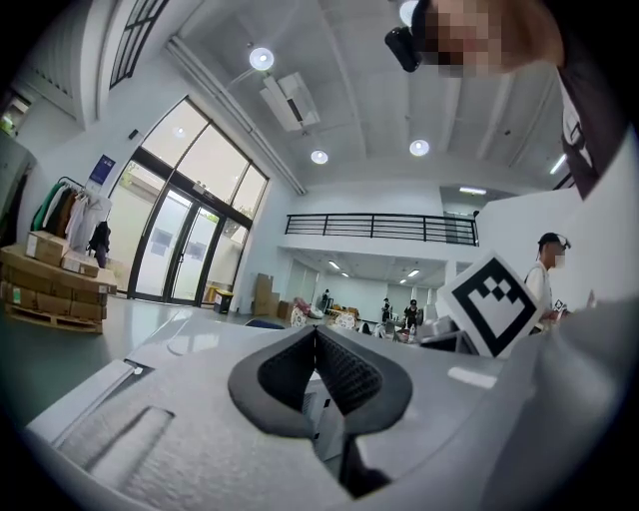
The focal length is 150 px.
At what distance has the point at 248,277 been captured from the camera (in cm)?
392.8

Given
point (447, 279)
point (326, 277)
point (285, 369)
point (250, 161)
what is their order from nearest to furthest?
1. point (285, 369)
2. point (447, 279)
3. point (250, 161)
4. point (326, 277)

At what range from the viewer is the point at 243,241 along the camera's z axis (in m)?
4.06

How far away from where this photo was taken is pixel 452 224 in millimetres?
3355

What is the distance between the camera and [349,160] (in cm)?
450.2

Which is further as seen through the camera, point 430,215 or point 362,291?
point 362,291

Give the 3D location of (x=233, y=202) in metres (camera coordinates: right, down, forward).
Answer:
(-2.290, -1.403, 3.605)

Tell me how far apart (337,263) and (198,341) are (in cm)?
538.6

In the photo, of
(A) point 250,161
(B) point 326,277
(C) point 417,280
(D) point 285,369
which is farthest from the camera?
(B) point 326,277

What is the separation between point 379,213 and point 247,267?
4.06m

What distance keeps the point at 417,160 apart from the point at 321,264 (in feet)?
16.84

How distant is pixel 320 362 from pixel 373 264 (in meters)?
4.98

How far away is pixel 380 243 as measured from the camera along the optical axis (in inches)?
155.96

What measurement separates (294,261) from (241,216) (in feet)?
8.71

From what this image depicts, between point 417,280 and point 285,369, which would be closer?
point 285,369

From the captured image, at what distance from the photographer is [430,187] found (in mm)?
3747

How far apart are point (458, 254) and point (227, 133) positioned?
6.82 m

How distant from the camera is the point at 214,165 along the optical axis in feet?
9.67

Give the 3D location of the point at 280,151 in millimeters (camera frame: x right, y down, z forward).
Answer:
(-1208, -3233, 4101)

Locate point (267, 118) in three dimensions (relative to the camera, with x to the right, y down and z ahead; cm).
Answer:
(-146.1, -386.1, 327.9)

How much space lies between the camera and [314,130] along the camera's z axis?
366.8 centimetres

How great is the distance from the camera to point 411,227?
3745 millimetres

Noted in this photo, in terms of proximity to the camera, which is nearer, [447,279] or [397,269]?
[447,279]
